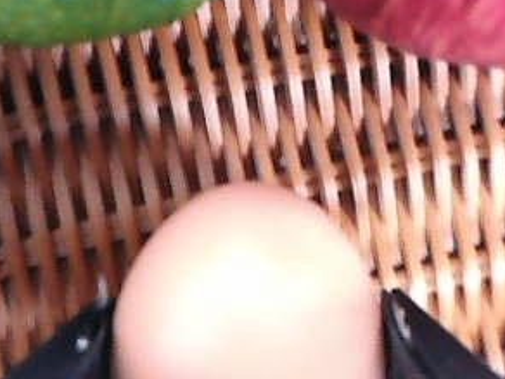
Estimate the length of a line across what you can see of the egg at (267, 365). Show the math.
Real span ≈ 3.8 cm
Edge pixels: (111, 365), (383, 365)
Apparent span = 383 - 111 = 272 px
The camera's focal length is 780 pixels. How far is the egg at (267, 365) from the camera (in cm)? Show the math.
Distance = focal length × real span / apparent span = 780 × 3.8 / 272 = 10.9 cm
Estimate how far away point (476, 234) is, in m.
0.15
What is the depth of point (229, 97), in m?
0.14
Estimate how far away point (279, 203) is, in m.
0.11
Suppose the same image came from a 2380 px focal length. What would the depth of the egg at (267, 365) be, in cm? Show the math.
Distance = focal length × real span / apparent span = 2380 × 3.8 / 272 = 33.2 cm
